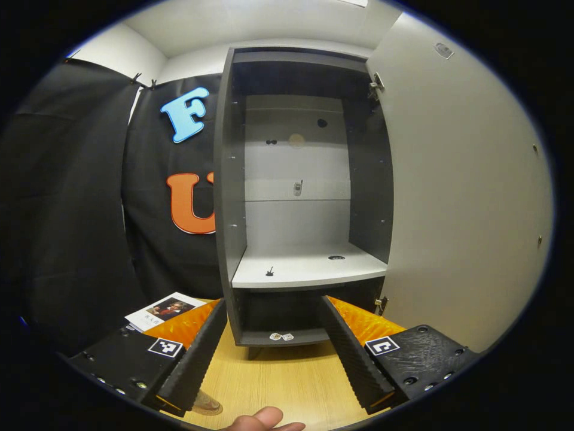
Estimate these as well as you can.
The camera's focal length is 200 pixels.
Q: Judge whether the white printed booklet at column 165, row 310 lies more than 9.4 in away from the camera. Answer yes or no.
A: yes
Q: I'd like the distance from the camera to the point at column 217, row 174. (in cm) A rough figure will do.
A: 30 cm
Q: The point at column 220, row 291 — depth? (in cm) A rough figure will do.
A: 78 cm
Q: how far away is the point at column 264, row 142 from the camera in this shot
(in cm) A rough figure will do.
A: 57 cm
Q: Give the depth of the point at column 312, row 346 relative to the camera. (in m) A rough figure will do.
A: 0.47 m
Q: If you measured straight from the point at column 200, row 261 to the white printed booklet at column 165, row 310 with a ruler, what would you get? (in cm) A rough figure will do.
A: 32 cm
